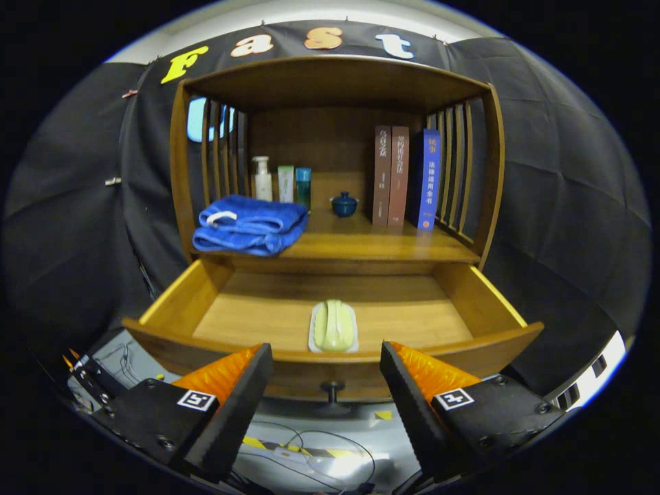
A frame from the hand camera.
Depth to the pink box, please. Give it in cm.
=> Pink box not found.
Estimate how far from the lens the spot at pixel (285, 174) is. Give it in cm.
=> 53.8
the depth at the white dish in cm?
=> 31.6
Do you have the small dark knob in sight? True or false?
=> True.
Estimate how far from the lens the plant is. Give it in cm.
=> No plant in view.
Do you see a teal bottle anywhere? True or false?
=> True.
